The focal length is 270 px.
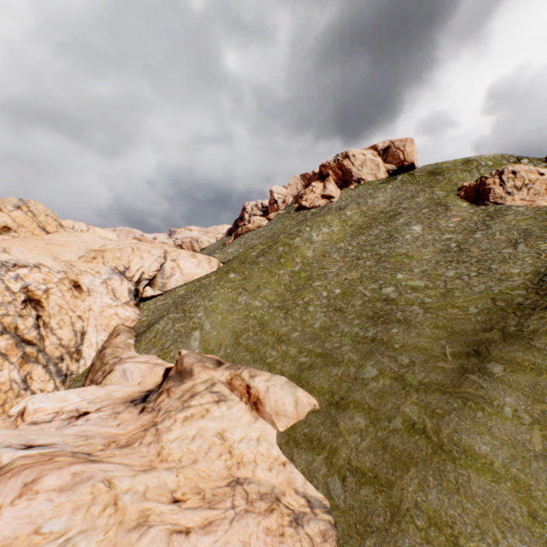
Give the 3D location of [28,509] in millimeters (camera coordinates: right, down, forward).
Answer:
(-6645, 6413, 7422)

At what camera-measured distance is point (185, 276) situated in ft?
143

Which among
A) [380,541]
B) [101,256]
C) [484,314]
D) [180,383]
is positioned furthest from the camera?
[101,256]

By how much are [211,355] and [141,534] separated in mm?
15551

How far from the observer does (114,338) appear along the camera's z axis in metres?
27.9

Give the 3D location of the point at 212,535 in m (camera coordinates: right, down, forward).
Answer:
(-1.69, 7.26, 7.58)

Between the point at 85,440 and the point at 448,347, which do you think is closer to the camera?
the point at 85,440

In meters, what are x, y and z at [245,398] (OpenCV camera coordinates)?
(-1.72, 7.78, 16.98)

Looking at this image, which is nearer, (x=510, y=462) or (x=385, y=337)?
(x=510, y=462)

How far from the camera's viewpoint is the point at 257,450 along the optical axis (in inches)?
526

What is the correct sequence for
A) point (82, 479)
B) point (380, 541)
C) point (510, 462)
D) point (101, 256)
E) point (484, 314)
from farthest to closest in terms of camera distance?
point (101, 256) → point (484, 314) → point (510, 462) → point (380, 541) → point (82, 479)

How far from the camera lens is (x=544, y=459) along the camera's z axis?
10.3 metres

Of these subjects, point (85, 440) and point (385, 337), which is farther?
point (385, 337)

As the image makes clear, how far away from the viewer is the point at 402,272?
31.4 metres

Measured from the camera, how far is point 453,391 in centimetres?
1396

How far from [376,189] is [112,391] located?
6765 cm

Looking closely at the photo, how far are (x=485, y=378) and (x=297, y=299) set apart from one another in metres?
20.1

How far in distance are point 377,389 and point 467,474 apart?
596 cm

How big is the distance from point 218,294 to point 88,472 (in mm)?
24941

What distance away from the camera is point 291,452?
1367 cm

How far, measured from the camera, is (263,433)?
1506 centimetres

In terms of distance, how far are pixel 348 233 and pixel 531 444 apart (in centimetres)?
3879

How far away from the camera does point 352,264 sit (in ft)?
123
